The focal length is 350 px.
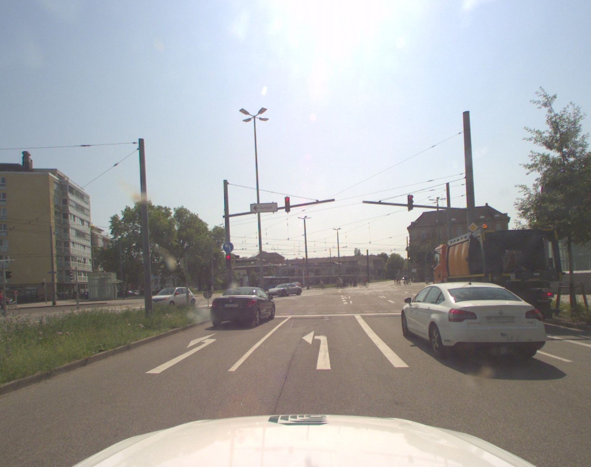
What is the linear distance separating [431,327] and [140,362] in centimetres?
586

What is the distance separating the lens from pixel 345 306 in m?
21.9

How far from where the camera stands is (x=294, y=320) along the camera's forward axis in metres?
13.9

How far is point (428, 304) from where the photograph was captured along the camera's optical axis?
7522mm

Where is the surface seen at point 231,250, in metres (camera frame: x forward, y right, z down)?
(19.81, -3.59, 0.96)

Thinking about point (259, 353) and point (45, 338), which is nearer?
point (259, 353)

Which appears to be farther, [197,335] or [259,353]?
[197,335]

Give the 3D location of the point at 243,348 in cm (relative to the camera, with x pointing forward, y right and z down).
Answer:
(783, -120, 261)

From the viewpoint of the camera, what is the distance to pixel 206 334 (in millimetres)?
10492

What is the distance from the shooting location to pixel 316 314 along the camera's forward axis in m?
16.2

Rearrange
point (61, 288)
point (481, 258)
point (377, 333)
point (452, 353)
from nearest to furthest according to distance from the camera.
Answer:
point (452, 353)
point (377, 333)
point (481, 258)
point (61, 288)

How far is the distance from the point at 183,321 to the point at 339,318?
6.32 meters

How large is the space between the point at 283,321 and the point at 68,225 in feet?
229

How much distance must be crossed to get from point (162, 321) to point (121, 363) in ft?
14.5

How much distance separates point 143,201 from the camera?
13877 millimetres

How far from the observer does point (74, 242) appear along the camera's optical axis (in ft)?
229

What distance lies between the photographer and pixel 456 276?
13.2m

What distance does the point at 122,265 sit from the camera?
6900cm

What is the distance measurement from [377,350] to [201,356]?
3.79m

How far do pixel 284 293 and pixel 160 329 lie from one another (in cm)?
2789

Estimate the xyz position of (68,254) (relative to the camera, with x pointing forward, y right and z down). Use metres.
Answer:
(67.42, -43.42, 4.03)

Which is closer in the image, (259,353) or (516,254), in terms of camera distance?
(259,353)

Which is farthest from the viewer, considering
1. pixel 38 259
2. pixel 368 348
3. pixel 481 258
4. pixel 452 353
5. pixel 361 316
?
pixel 38 259
